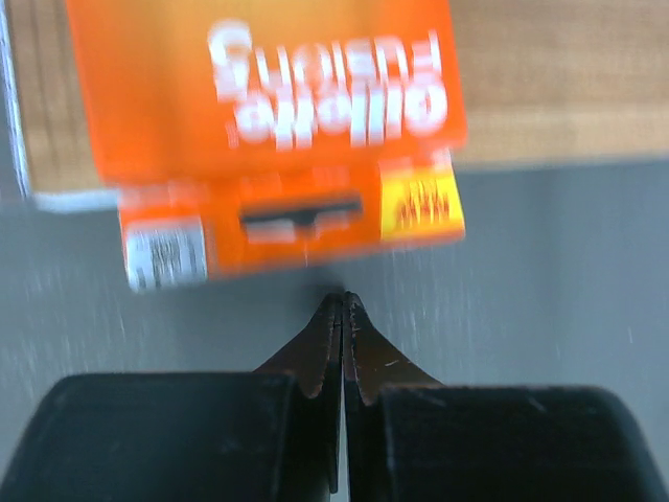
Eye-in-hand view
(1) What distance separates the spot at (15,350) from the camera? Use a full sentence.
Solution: The spot at (15,350) has a depth from the camera of 13.2 centimetres.
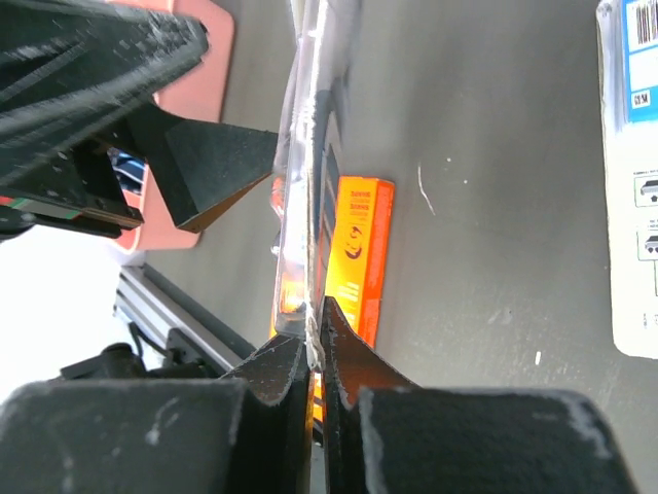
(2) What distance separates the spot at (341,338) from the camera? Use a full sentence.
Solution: The spot at (341,338) has a depth from the camera of 10.3 centimetres.
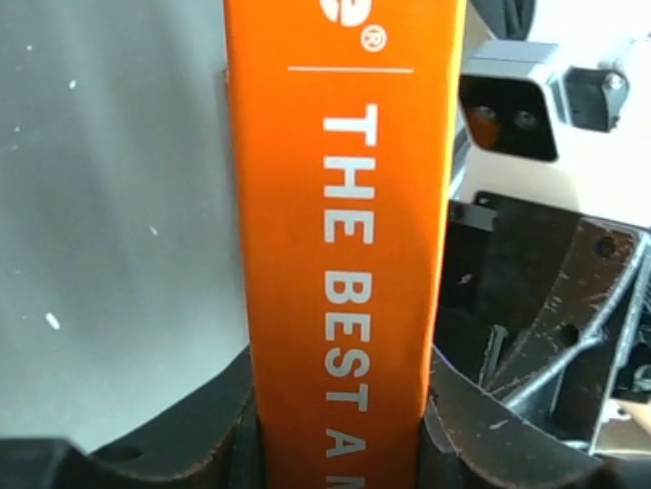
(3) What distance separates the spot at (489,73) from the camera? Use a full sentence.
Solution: The spot at (489,73) has a depth from the camera of 23.6 centimetres.
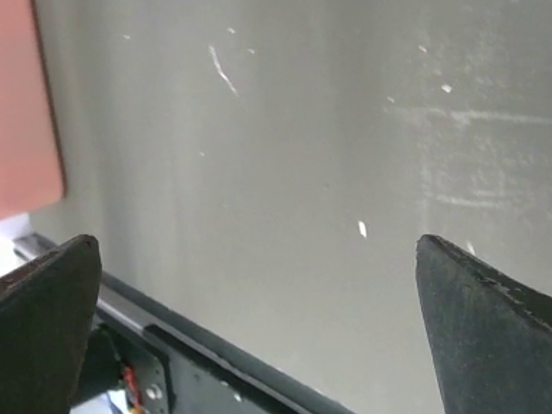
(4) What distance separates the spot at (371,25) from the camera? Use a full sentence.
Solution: The spot at (371,25) has a depth from the camera of 26.1 centimetres.
